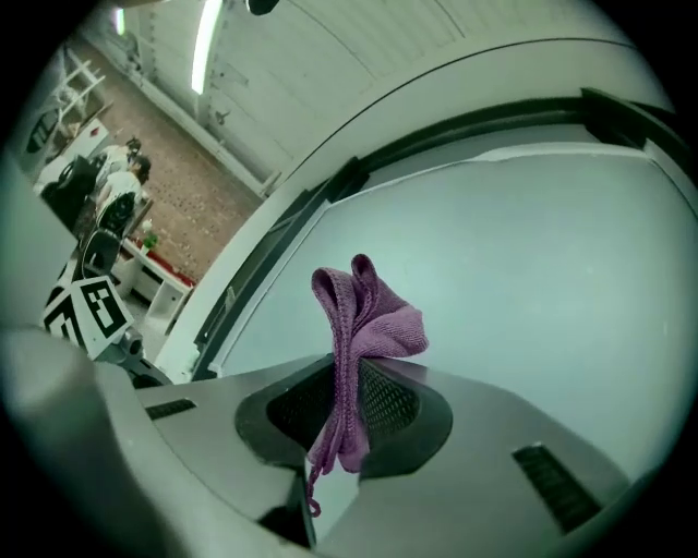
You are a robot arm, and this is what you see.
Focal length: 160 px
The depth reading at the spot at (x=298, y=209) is 6 feet.
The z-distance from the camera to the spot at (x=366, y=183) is 4 feet.
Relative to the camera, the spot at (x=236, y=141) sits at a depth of 6 feet.
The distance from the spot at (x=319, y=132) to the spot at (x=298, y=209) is 3 feet.
